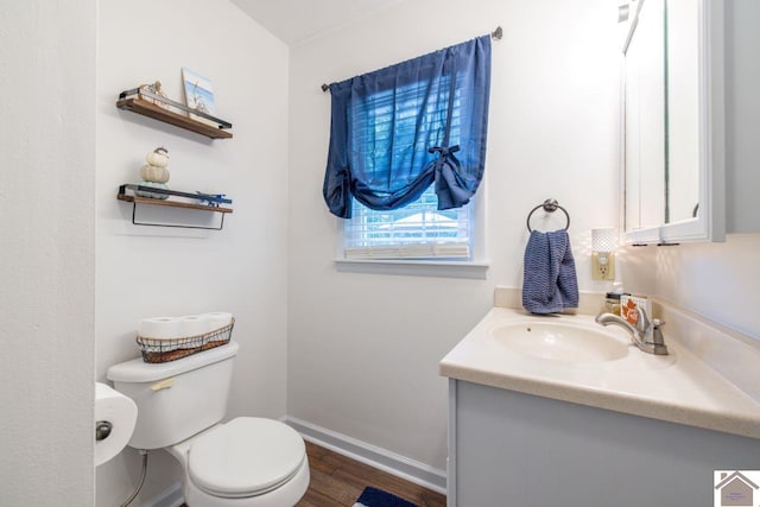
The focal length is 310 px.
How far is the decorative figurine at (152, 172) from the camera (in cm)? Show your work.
Opposite edges: (157, 147), (152, 198)
Real size ≈ 20.8 cm
Size in the image = √((157 − 152)² + (198 − 147)²) = 51 px
Depth = focal length × real size / size in the image = 310 × 20.8 / 51 = 126.4 cm
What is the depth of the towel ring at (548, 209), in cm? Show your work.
Opposite edges: (525, 220), (570, 220)
Real size ≈ 19.5 cm
Size in the image = 570 − 525 = 45 px
Depth = focal length × real size / size in the image = 310 × 19.5 / 45 = 134.3 cm
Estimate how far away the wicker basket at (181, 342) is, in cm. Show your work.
Opposite edges: (137, 343), (233, 331)
Real size ≈ 38.2 cm
Size in the image = √((233 − 137)² + (343 − 331)²) = 97 px
Depth = focal length × real size / size in the image = 310 × 38.2 / 97 = 122.1 cm
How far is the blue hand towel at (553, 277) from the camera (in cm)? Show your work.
Opposite edges: (551, 231), (551, 313)
Real size ≈ 34.1 cm
Size in the image = 313 − 231 = 82 px
Depth = focal length × real size / size in the image = 310 × 34.1 / 82 = 128.9 cm
